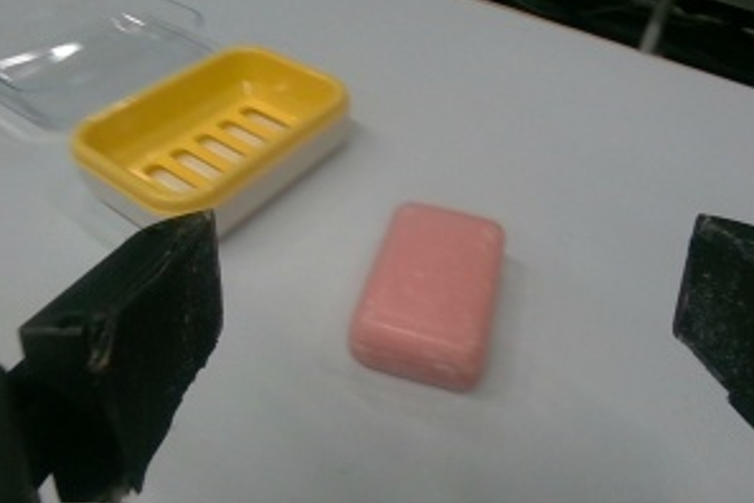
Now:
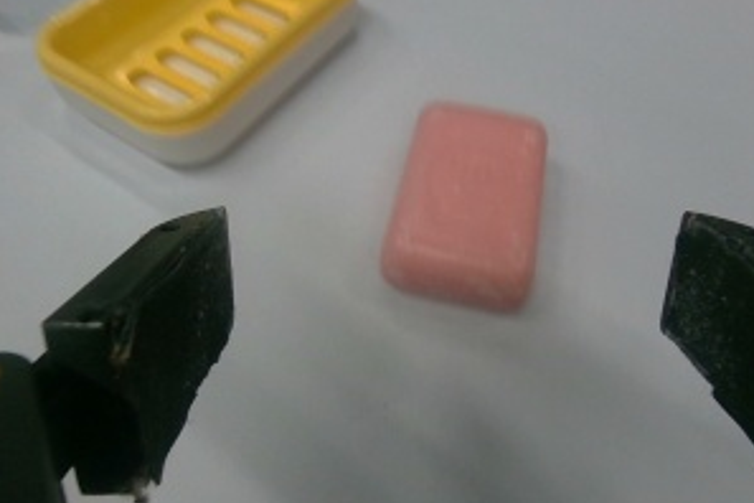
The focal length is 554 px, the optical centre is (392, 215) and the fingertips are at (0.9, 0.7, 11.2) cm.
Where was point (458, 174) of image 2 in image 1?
[422, 262]
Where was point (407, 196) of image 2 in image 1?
[375, 279]
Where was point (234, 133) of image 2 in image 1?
[231, 220]
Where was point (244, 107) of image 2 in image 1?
[242, 198]
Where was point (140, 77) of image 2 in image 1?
[155, 170]
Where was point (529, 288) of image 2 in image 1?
[483, 368]
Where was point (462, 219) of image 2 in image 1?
[422, 300]
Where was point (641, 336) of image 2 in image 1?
[590, 419]
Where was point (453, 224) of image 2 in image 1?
[414, 305]
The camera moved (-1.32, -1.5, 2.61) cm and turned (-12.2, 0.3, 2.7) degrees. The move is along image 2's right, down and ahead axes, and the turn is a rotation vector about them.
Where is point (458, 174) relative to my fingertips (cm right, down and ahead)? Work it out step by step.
Match in image 1: (422, 262)
Lens distortion: small
Without the rotation = (422, 262) rotated by (12.2, -0.3, -2.7) degrees = (419, 142)
Parallax in x = 419 - 458 = -39 px
Pixels from centre = 419 - 392 = 27 px
Depth = (focal length * move right - pixels from centre * move ahead) / parallax = (554 * (-1.32) - 27 * 2.61) / (-39) = (-731.28 - 70.47) / (-39) = -801.75 / (-39) = 20.6 cm
Right of the camera = (x - centre x) * depth / focal length = (458 - 392) * 20.6 / 554 = 2.5 cm
Down from the camera = (y - centre y) * depth / focal length = (174 - 215) * 20.6 / 554 = -1.5 cm
From the fingertips = (right, down, depth) - fingertips = (2.5, -1.5, 20.6) - (0.9, 0.7, 11.2) = (1.6, -2.2, 9.4) cm
If I closed now, would that point be between the fingertips? no
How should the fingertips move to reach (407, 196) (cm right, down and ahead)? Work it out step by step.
Match in image 1: (375, 279)
Lens distortion: small
Without the rotation = (375, 279) rotated by (12.2, -0.3, -2.7) degrees = (372, 161)
Parallax in x = 372 - 407 = -35 px
Pixels from centre = 372 - 392 = -20 px
Depth = (focal length * move right - pixels from centre * move ahead) / parallax = (554 * (-1.32) - (-20) * 2.61) / (-35) = (-731.28 - (-52.2)) / (-35) = -679.08 / (-35) = 19.4 cm
Right of the camera = (x - centre x) * depth / focal length = (407 - 392) * 19.4 / 554 = 0.5 cm
Down from the camera = (y - centre y) * depth / focal length = (196 - 215) * 19.4 / 554 = -0.7 cm
From the fingertips = (right, down, depth) - fingertips = (0.5, -0.7, 19.4) - (0.9, 0.7, 11.2) = (-0.4, -1.4, 8.2) cm
If I closed now, would that point be between the fingertips? no
